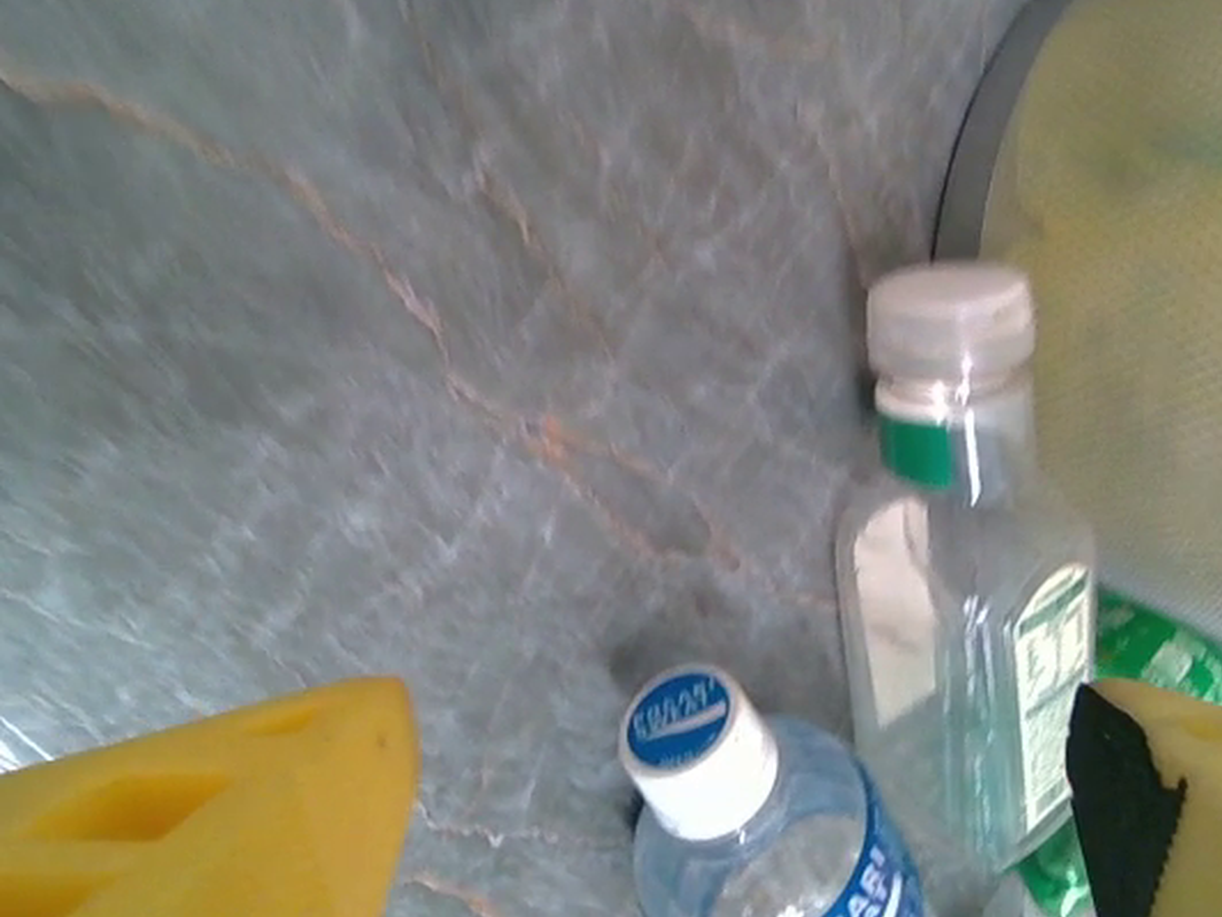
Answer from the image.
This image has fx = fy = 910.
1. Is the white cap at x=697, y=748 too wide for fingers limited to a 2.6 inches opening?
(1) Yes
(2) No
2
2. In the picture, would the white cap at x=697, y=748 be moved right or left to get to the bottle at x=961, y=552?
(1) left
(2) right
2
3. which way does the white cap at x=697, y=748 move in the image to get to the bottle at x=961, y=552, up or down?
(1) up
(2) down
1
